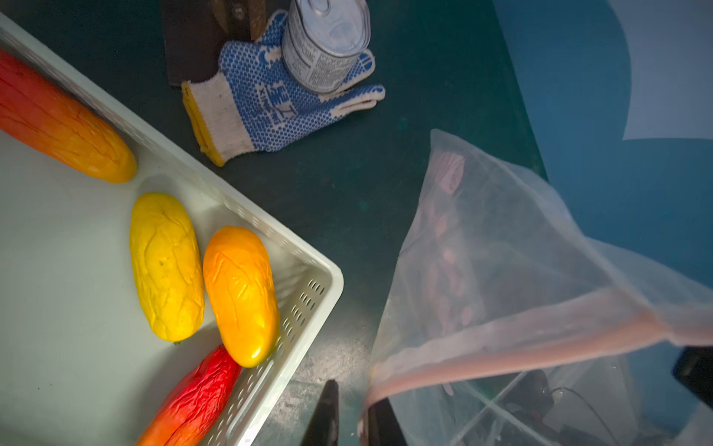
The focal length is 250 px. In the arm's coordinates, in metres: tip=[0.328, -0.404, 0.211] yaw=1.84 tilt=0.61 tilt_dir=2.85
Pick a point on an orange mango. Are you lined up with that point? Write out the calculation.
Orange mango: at (241, 296)
Spot straight below the gripper: (292, 300)
Gap right in the picture: about -0.048 m
Gap up in the picture: about 0.012 m
Picture right, in the arm's axes = (cos(yaw), sin(yaw)) = (cos(1.84), sin(1.84)) = (-0.266, 0.964)
Picture up, in the arm's axes = (-sin(yaw), cos(yaw)) = (-0.964, -0.266)
Move = gap right * picture right + gap up * picture up = -0.048 * (-0.266, 0.964) + 0.012 * (-0.964, -0.266) = (0.001, -0.049) m
Goal = tip + move = (0.328, -0.404) + (0.001, -0.049) = (0.329, -0.453) m
Distance to move = sqrt(0.001^2 + (-0.049)^2) = 0.049 m
Lined up (within 0.02 m)? 0.049 >= 0.02, so no
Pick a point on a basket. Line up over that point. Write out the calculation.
Basket: at (308, 294)
Spot straight below the gripper: (292, 300)
Gap right in the picture: about 0.013 m
Gap up in the picture: about 0.008 m
Picture right, in the arm's axes = (cos(yaw), sin(yaw)) = (cos(1.84), sin(1.84)) = (-0.266, 0.964)
Picture up, in the arm's axes = (-sin(yaw), cos(yaw)) = (-0.964, -0.266)
Move = gap right * picture right + gap up * picture up = 0.013 * (-0.266, 0.964) + 0.008 * (-0.964, -0.266) = (-0.011, 0.010) m
Goal = tip + move = (0.328, -0.404) + (-0.011, 0.010) = (0.317, -0.394) m
Distance to move = sqrt((-0.011)^2 + 0.010^2) = 0.015 m
Lined up already (within 0.02 m)? 0.015 < 0.02, so yes
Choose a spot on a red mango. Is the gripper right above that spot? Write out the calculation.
Red mango: at (197, 397)
Spot straight below the gripper: (292, 300)
Gap right in the picture: about -0.081 m
Gap up in the picture: about -0.065 m
Picture right, in the arm's axes = (cos(yaw), sin(yaw)) = (cos(1.84), sin(1.84)) = (-0.266, 0.964)
Picture up, in the arm's axes = (-sin(yaw), cos(yaw)) = (-0.964, -0.266)
Move = gap right * picture right + gap up * picture up = -0.081 * (-0.266, 0.964) + (-0.065) * (-0.964, -0.266) = (0.084, -0.061) m
Goal = tip + move = (0.328, -0.404) + (0.084, -0.061) = (0.412, -0.465) m
Distance to move = sqrt(0.084^2 + (-0.061)^2) = 0.104 m
Lined up (within 0.02 m)? 0.104 >= 0.02, so no
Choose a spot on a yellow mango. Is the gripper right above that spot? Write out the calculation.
Yellow mango: at (165, 267)
Spot straight below the gripper: (292, 300)
Gap right in the picture: about -0.104 m
Gap up in the picture: about 0.037 m
Picture right, in the arm's axes = (cos(yaw), sin(yaw)) = (cos(1.84), sin(1.84)) = (-0.266, 0.964)
Picture up, in the arm's axes = (-sin(yaw), cos(yaw)) = (-0.964, -0.266)
Move = gap right * picture right + gap up * picture up = -0.104 * (-0.266, 0.964) + 0.037 * (-0.964, -0.266) = (-0.008, -0.110) m
Goal = tip + move = (0.328, -0.404) + (-0.008, -0.110) = (0.320, -0.514) m
Distance to move = sqrt((-0.008)^2 + (-0.110)^2) = 0.110 m
Lined up (within 0.02 m)? 0.110 >= 0.02, so no
